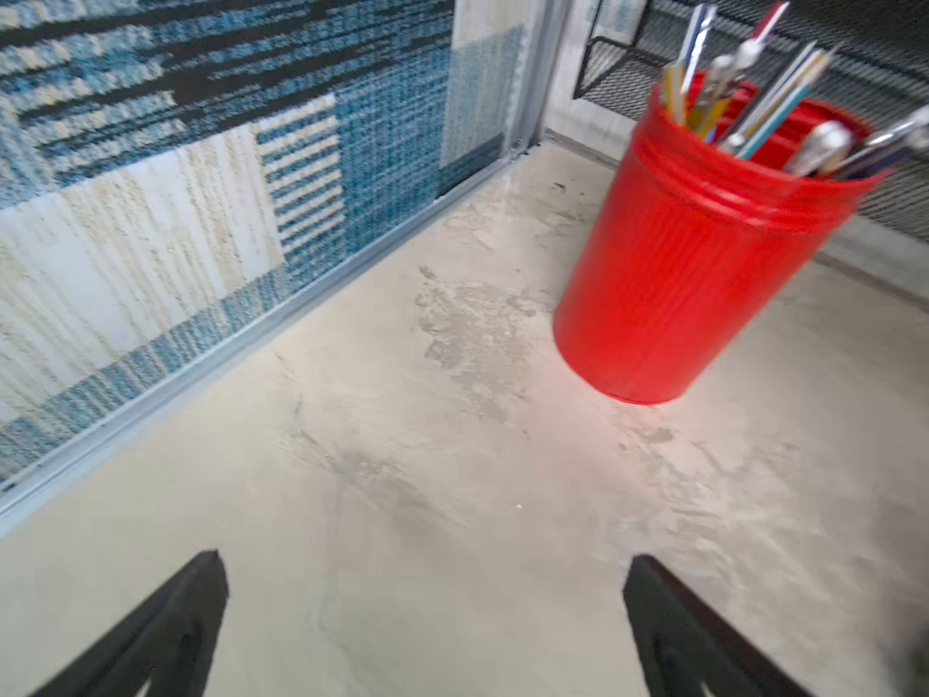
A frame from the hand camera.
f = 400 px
Measured sideways from the fingers, the position of the red pen cup located at (x=682, y=267) is 12 centimetres to the right.
Aiming the end effector at the red pen cup located at (x=682, y=267) requires, in the camera image, a move up.
Moving straight along its axis, the tool tip reaches the level of the red pen cup located at (x=682, y=267) after 13 centimetres.
